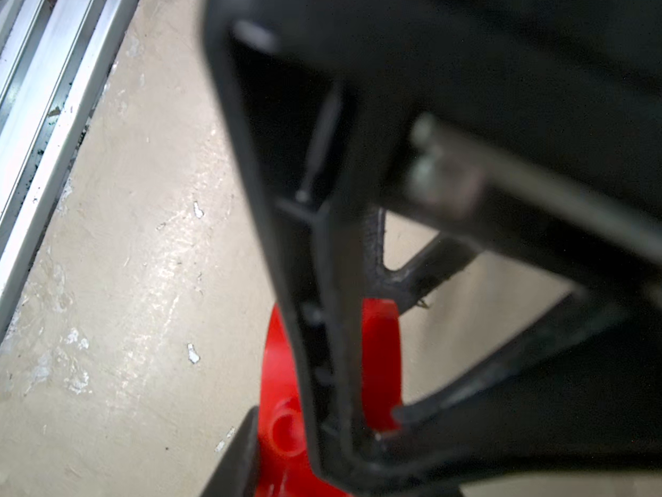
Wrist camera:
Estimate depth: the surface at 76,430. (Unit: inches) 8.3 in
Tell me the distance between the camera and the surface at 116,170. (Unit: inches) 8.5 in
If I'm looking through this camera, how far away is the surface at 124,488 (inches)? 8.3 in
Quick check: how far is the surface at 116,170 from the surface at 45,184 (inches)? 1.7 in
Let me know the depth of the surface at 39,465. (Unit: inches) 8.3 in
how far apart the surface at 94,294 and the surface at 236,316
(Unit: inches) 3.4 in
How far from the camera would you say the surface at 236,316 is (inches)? 8.4 in
